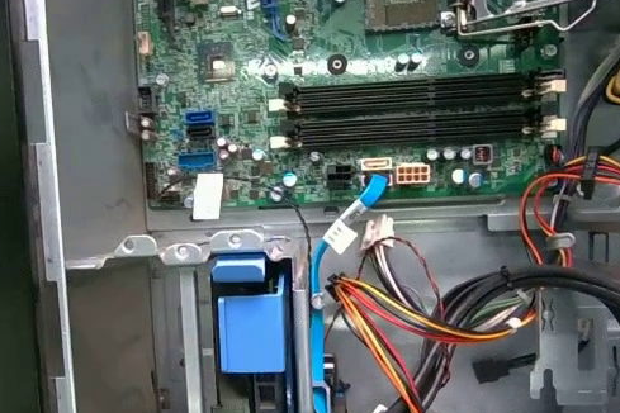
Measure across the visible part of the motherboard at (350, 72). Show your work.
Physical size ≈ 24.0 cm
Edges: (140, 76), (560, 70)
Size in pixels = sqrt((560 - 140)^2 + (76 - 70)^2) = 420 px
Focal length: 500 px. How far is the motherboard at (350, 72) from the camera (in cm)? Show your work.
Distance from the camera = focal length * physical size / size in pixels = 500 * 24.0 / 420 = 28.6 cm
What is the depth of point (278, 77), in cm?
29.8
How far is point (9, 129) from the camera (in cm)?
15.4
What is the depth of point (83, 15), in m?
0.24
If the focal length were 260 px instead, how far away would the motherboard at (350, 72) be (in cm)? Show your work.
Distance from the camera = focal length * physical size / size in pixels = 260 * 24.0 / 420 = 14.9 cm
